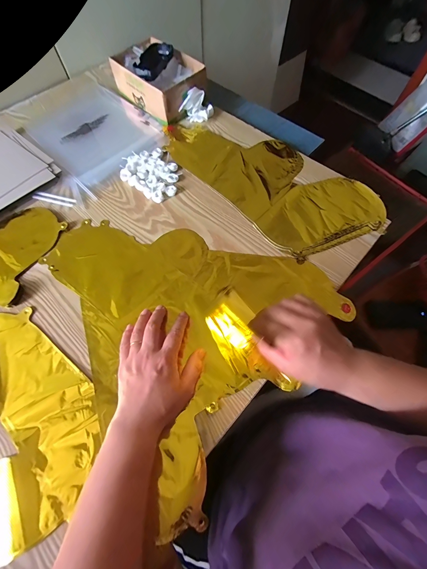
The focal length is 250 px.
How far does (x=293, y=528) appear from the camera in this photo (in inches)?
8.40

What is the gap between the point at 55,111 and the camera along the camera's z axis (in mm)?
588

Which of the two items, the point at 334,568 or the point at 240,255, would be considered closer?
the point at 334,568

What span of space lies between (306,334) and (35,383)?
0.346 meters

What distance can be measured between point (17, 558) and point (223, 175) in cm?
59.4

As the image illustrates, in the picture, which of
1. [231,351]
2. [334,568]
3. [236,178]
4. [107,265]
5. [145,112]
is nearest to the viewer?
[334,568]

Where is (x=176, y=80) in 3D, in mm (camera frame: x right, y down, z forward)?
(-81, -445, 548)

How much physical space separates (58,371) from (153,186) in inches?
13.57

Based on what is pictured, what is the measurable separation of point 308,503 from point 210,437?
118 millimetres

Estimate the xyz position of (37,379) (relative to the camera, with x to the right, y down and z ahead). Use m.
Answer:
(-0.232, 0.126, 0.331)

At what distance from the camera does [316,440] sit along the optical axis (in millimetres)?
301

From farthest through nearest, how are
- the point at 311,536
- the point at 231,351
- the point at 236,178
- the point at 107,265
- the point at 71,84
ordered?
1. the point at 71,84
2. the point at 236,178
3. the point at 107,265
4. the point at 231,351
5. the point at 311,536

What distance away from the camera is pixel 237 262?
407 mm

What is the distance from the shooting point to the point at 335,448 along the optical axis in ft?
0.874

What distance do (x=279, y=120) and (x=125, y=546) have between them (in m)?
0.765

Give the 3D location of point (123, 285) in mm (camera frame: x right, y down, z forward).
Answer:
(-141, 1, 391)

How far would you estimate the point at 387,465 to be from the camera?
20.1 cm

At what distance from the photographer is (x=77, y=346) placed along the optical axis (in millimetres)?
355

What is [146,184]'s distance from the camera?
1.562 ft

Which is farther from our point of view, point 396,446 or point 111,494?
point 111,494

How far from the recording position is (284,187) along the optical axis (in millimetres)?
468

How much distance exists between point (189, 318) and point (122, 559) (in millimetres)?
244

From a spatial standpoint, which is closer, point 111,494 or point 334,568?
point 334,568
